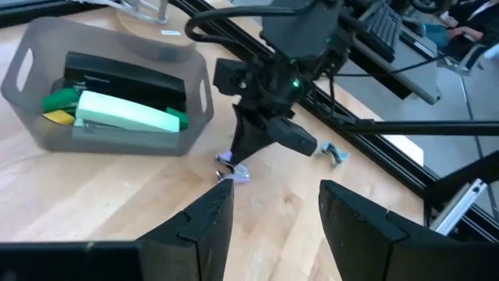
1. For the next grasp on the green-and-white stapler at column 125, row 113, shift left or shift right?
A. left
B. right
A
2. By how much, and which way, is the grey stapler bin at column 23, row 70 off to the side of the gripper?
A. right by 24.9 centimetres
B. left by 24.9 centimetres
B
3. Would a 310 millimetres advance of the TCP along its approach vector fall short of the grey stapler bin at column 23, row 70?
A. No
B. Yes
A
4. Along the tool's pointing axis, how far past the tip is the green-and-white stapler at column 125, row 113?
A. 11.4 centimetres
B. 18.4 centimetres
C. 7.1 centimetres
B
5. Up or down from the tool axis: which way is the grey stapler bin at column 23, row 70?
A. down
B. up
B
